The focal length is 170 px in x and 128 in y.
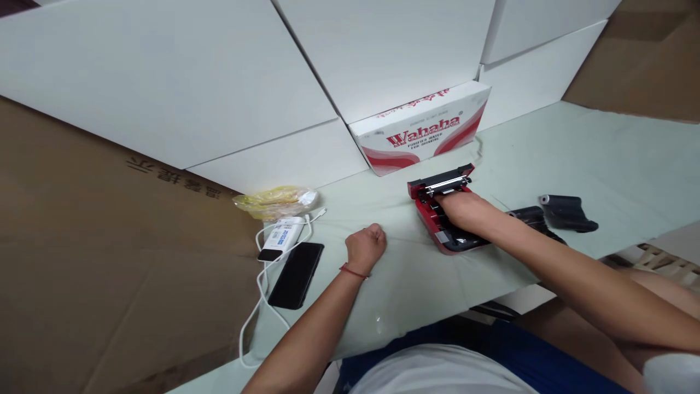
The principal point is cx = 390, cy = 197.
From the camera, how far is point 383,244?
37.6 centimetres

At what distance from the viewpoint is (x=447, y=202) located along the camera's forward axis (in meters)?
0.292

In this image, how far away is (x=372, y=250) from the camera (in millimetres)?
350

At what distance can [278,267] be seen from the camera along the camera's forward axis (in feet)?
1.369

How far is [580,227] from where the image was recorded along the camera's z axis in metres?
0.324

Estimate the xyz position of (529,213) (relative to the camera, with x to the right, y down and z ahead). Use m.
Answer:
(0.290, 0.044, 0.361)

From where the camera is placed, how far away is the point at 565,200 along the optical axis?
0.362 meters

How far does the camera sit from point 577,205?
0.355m

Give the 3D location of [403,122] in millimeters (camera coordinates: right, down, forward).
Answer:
(30, -216, 380)

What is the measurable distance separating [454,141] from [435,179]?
281mm

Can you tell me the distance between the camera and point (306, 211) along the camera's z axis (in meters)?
0.474

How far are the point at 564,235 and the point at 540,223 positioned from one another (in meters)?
0.046

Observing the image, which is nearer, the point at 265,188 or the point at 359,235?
the point at 359,235

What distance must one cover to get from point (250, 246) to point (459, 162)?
2.063 feet

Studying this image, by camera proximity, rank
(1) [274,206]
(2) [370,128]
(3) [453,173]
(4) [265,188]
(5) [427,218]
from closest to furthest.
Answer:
(3) [453,173]
(5) [427,218]
(2) [370,128]
(1) [274,206]
(4) [265,188]

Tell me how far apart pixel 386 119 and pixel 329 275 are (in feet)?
1.589

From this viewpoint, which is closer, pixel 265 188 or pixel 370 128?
pixel 370 128

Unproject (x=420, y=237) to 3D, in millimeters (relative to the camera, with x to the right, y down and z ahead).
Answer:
(68, 123, 397)

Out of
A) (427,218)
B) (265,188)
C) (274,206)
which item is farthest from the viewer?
(265,188)

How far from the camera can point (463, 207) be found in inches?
10.56

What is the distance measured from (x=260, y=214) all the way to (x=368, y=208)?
0.889 feet

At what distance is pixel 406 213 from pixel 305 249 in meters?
0.281

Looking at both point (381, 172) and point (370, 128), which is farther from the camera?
point (381, 172)
